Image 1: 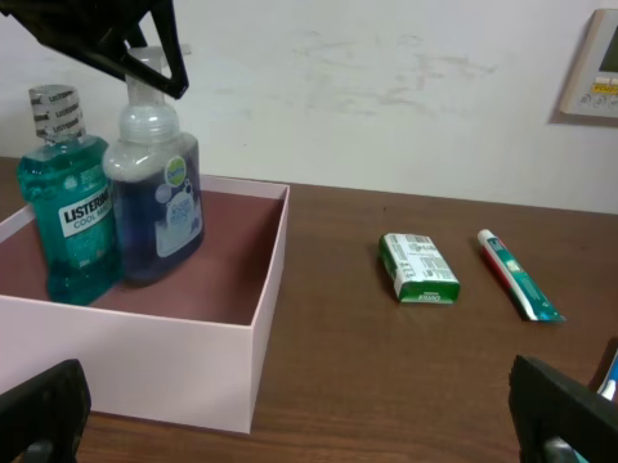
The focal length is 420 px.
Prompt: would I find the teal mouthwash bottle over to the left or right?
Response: Left.

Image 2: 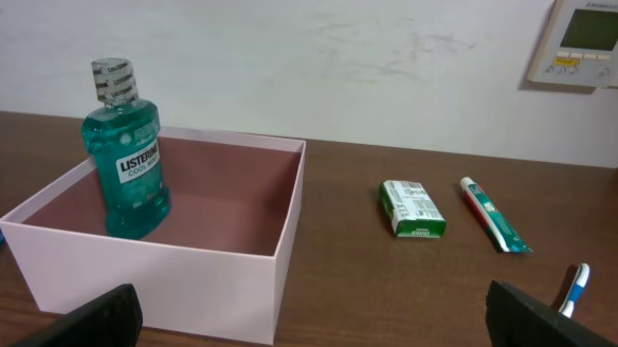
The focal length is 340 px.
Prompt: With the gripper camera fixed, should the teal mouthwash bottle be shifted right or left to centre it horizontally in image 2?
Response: Right.

